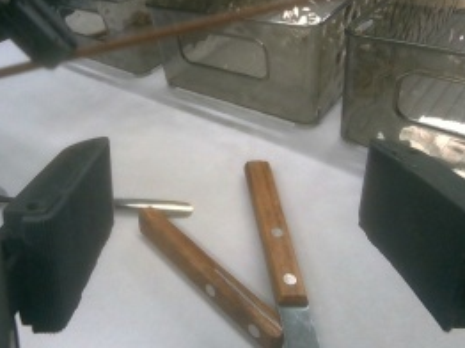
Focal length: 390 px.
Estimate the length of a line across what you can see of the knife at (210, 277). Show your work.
Physical size ≈ 1.4 cm
Endpoints: (200, 288), (220, 268)
Apparent size = √((220 - 200)² + (288 - 268)²) = 28 px
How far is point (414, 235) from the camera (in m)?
0.081
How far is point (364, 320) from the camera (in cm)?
16.4
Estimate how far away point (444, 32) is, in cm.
35.8
